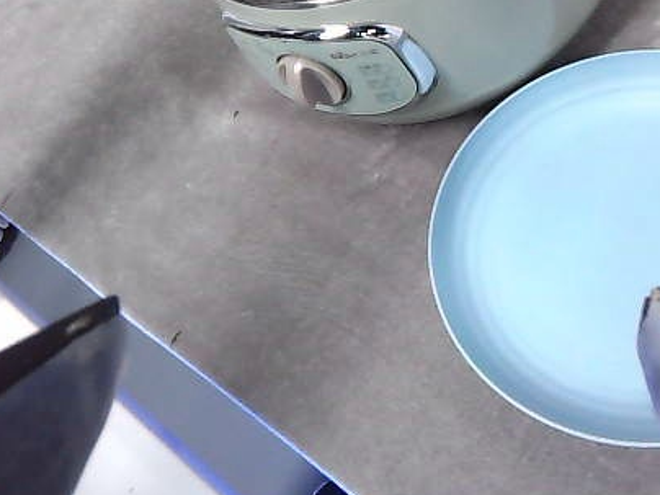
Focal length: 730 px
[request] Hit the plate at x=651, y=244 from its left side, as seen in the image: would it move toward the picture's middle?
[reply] no
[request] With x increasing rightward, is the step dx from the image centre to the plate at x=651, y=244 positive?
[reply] yes
